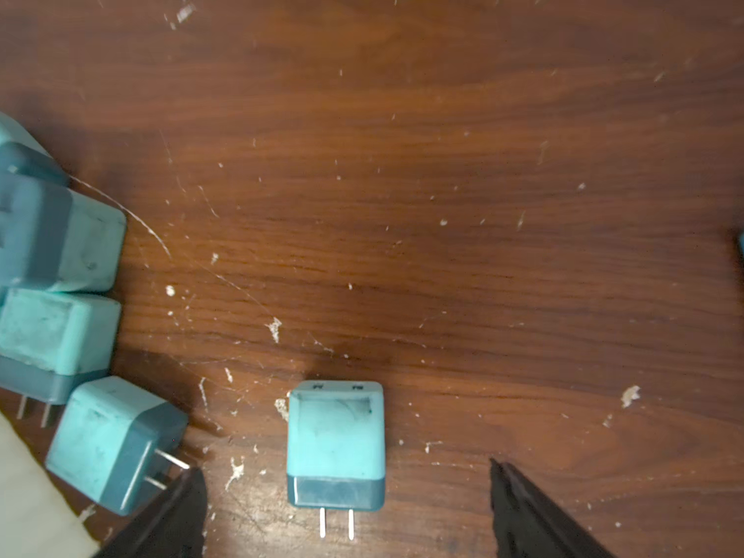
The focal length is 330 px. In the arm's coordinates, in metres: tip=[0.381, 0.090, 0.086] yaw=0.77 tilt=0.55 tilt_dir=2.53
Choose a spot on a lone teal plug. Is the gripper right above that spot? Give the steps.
Lone teal plug: pixel (335, 445)
Where the gripper would land: (340, 443)
Error right in the image ≈ -0.002 m
Error up in the image ≈ -0.001 m
Image right, in the arm's axes = (cos(yaw), sin(yaw)) = (cos(0.77), sin(0.77)) = (0.718, 0.696)
Image up, in the arm's axes = (-sin(yaw), cos(yaw)) = (-0.696, 0.718)
Move = error right * image right + error up * image up = -0.002 * (0.718, 0.696) + (-0.001) * (-0.696, 0.718) = (-0.001, -0.002) m
Target = tip + move = (0.381, 0.090) + (-0.001, -0.002) = (0.380, 0.088) m
Length of the move = sqrt((-0.001)^2 + (-0.002)^2) = 0.002 m
Lined up (within 0.02 m)? 0.002 < 0.02, so yes
